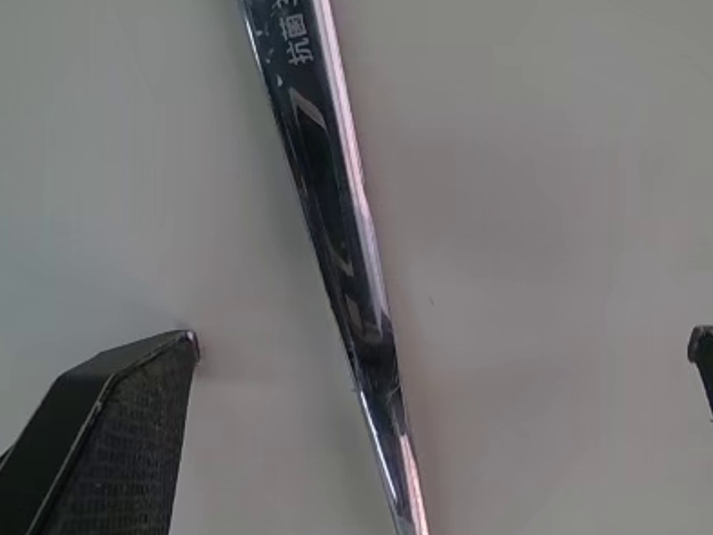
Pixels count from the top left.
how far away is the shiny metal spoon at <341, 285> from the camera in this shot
Somewhere near 4.1 inches.
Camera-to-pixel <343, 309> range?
It's 4.2 inches away.
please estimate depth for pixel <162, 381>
Roughly 3.4 inches.
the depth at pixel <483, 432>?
It's 4.5 inches away.
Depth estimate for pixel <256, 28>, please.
Roughly 3.7 inches from the viewpoint.
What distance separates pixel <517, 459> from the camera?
The camera is 4.6 inches from pixel <517, 459>.
